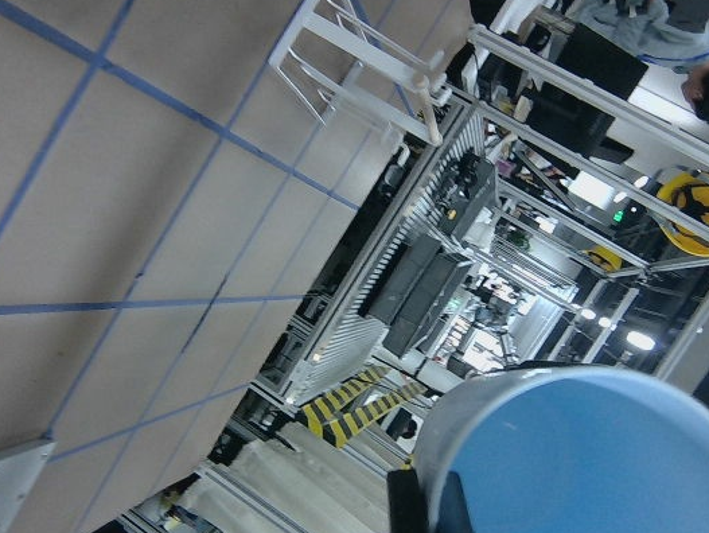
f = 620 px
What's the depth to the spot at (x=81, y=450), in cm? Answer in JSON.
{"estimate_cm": 92.4}
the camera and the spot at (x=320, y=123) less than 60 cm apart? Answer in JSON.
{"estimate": false}
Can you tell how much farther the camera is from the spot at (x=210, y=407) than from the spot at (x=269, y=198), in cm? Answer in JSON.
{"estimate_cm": 21.8}
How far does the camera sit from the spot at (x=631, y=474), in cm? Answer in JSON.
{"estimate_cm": 19.0}
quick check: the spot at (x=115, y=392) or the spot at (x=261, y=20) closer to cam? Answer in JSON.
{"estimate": "spot at (x=261, y=20)"}
